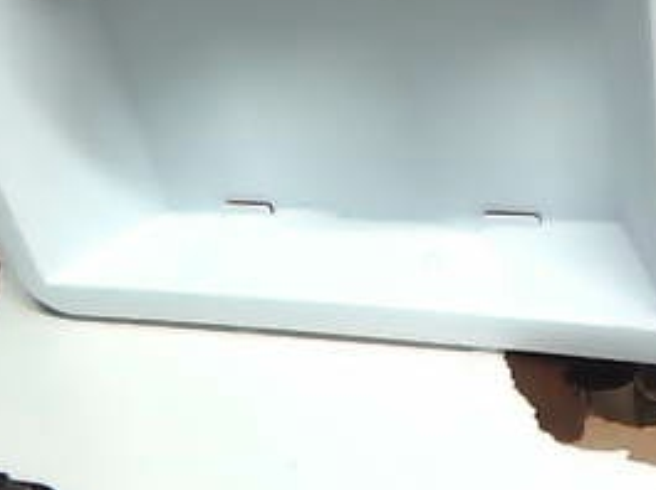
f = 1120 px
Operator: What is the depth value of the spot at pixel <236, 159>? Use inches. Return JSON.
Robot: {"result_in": 15.9}
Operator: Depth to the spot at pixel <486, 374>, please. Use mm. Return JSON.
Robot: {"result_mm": 343}
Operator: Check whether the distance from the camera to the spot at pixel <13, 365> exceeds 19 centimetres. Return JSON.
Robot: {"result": true}
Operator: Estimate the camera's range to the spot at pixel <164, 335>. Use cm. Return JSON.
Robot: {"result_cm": 39.8}
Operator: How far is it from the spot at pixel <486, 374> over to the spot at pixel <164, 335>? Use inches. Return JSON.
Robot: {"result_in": 4.7}
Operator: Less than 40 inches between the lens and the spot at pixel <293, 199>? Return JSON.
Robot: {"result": true}
